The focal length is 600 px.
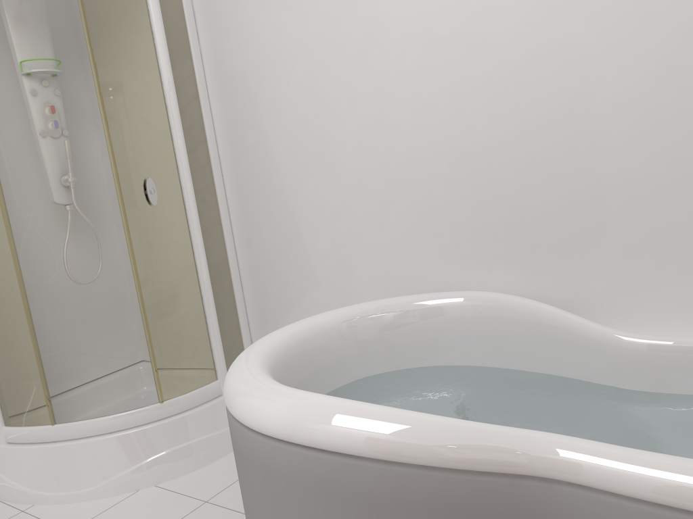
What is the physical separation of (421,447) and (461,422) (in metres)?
0.09

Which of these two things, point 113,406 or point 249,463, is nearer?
point 249,463

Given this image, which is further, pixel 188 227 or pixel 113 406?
pixel 113 406

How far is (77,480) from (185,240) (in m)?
1.00

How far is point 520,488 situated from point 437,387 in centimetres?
69

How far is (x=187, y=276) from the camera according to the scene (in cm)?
242

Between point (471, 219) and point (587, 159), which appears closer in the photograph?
point (587, 159)

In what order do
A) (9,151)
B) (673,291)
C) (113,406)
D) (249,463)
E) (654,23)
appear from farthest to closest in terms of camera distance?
1. (113,406)
2. (9,151)
3. (673,291)
4. (654,23)
5. (249,463)

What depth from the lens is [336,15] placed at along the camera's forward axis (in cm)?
213

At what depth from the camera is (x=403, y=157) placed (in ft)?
6.86

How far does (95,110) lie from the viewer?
120 inches

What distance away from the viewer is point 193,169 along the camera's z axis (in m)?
2.46

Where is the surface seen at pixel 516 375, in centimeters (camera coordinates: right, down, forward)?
(50, 34, 177)

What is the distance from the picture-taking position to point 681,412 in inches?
54.8

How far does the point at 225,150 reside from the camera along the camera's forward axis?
8.47 ft

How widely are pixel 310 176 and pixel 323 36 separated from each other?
52cm

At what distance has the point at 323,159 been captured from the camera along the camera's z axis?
90.2 inches

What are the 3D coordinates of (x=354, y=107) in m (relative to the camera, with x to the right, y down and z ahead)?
(0.03, -0.55, 2.16)

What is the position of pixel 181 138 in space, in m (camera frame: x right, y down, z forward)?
(-0.66, -0.48, 2.38)

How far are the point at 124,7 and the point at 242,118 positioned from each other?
0.59 metres

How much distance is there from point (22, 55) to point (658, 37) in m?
2.46

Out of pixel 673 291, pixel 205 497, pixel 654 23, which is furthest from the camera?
pixel 205 497

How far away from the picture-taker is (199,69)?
252 cm
